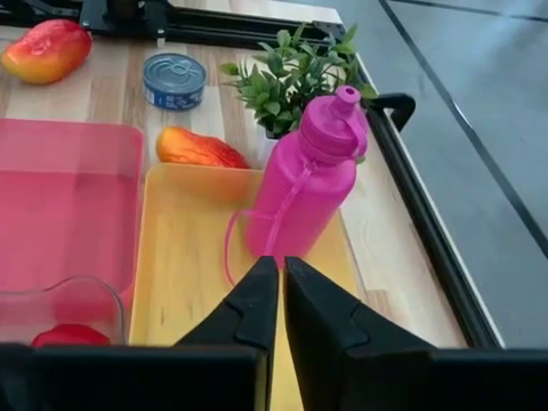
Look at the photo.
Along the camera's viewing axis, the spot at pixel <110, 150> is 0.385 m out.
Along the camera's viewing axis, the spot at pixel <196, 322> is 0.340 m out.
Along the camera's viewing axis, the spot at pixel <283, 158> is 0.300 m out.
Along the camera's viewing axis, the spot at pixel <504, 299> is 1.573 m out.
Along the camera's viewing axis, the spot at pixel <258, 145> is 0.455 m out.
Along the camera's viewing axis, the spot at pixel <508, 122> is 2.414 m out.
